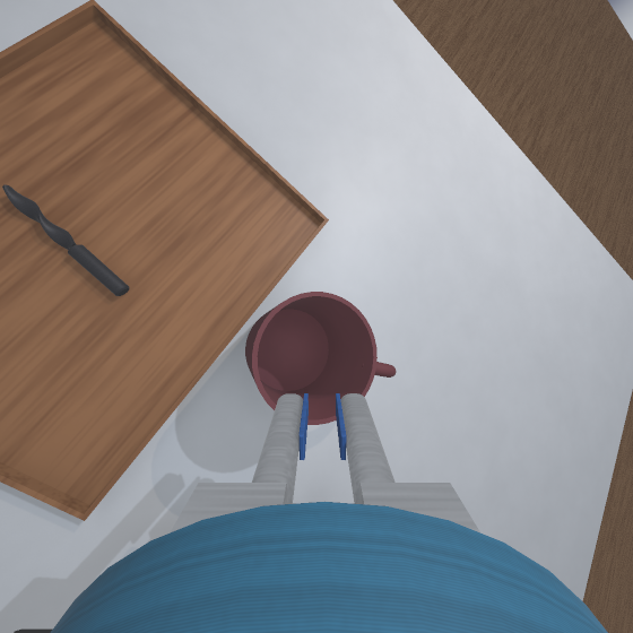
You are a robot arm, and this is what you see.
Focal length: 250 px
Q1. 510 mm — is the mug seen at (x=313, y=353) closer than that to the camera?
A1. yes

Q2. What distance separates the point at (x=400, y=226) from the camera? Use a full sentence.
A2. From the viewpoint of this photo, the point at (x=400, y=226) is 286 mm away.

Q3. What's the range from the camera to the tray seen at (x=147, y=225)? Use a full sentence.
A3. Along the camera's viewing axis, the tray seen at (x=147, y=225) is 201 mm out.

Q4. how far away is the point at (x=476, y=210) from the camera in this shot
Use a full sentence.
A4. In camera coordinates, the point at (x=476, y=210) has a depth of 328 mm.

